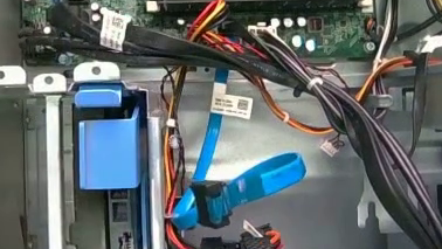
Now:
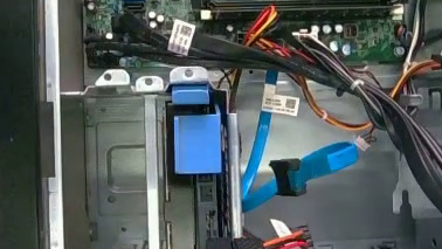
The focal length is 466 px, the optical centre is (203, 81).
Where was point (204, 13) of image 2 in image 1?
[150, 4]
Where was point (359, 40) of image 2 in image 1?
[325, 35]
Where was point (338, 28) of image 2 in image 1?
[301, 22]
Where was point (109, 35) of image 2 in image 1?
[47, 29]
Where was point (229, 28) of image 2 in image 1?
[180, 21]
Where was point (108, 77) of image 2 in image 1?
[1, 75]
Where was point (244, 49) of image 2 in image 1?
[187, 44]
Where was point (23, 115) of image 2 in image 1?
out of view
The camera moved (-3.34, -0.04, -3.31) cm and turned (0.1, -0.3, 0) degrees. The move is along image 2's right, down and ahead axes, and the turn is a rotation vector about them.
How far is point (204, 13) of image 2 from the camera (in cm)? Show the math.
In image 1: (150, 4)
Lens distortion: small
Without the rotation = (150, 4) rotated by (-0.1, 0.3, 0) degrees = (152, 5)
Shift in x = 152 - 204 = -52 px
Pixels from centre = 152 - 203 = -51 px
Depth = (focal length * move right - pixels from centre * move ahead) / shift = (466 * (-3.34) - (-51) * (-3.31)) / (-52) = (-1556.44 - 168.81) / (-52) = -1725.25 / (-52) = 33.2 cm
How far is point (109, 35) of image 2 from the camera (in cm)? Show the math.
In image 1: (47, 29)
Lens distortion: small
Without the rotation = (47, 29) rotated by (-0.1, 0.3, 0) degrees = (50, 30)
Shift in x = 50 - 109 = -59 px
Pixels from centre = 50 - 203 = -153 px
Depth = (focal length * move right - pixels from centre * move ahead) / shift = (466 * (-3.34) - (-153) * (-3.31)) / (-59) = (-1556.44 - 506.43) / (-59) = -2062.87 / (-59) = 35.0 cm
